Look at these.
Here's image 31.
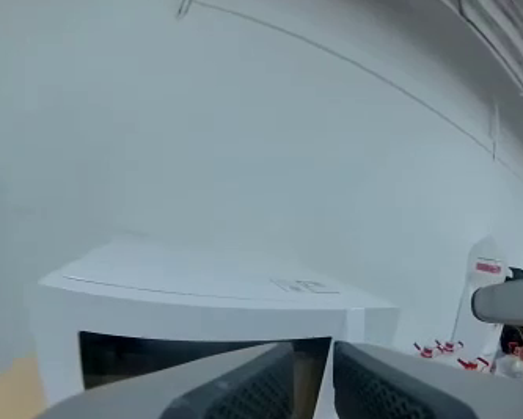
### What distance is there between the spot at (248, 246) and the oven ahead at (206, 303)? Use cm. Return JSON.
{"estimate_cm": 89.4}

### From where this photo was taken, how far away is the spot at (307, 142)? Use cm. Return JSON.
{"estimate_cm": 121.1}

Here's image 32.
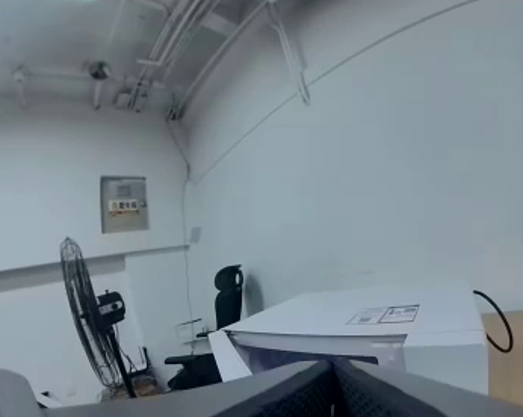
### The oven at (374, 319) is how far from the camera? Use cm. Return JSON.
{"estimate_cm": 26.3}

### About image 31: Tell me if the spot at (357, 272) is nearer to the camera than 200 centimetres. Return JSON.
{"estimate": true}

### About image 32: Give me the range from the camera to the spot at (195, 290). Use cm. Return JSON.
{"estimate_cm": 254.4}

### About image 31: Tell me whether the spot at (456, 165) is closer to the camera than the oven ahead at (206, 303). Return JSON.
{"estimate": false}

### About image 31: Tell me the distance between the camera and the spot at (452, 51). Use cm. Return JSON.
{"estimate_cm": 158.9}

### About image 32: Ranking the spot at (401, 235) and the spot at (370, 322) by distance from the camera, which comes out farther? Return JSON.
{"estimate": "spot at (401, 235)"}

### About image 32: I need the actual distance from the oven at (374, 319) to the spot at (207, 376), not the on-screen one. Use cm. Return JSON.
{"estimate_cm": 163.5}

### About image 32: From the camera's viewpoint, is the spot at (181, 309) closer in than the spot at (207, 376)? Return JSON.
{"estimate": false}

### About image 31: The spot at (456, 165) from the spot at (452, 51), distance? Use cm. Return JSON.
{"estimate_cm": 121.6}

